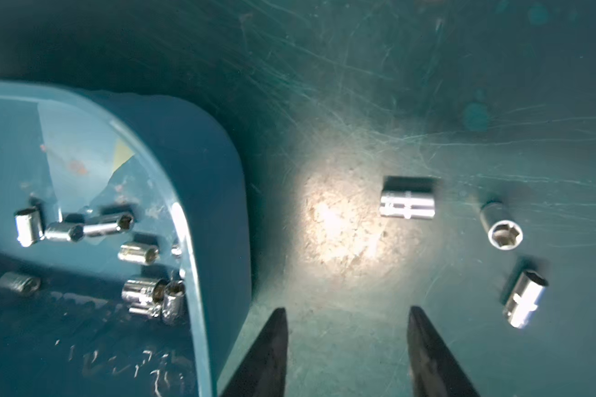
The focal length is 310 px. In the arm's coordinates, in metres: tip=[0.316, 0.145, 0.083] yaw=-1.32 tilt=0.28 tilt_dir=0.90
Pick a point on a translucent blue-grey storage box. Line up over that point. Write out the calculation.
Translucent blue-grey storage box: pixel (51, 361)
Where the gripper would land: (372, 229)
Offset right in the picture ≈ -0.188 m
Offset up in the picture ≈ -0.081 m
Picture right, in the arm's axes = (cos(yaw), sin(yaw)) = (cos(-1.32), sin(-1.32)) = (0.248, -0.969)
Picture up, in the arm's axes = (-sin(yaw), cos(yaw)) = (0.969, 0.248)
Move = offset right * picture right + offset up * picture up = -0.188 * (0.248, -0.969) + (-0.081) * (0.969, 0.248) = (-0.125, 0.162) m
Goal = tip + move = (0.316, 0.145) + (-0.125, 0.162) = (0.191, 0.307) m
Distance to move = sqrt((-0.125)^2 + 0.162^2) = 0.205 m
Lined up before the move (within 0.02 m)? 0.205 >= 0.02, so no
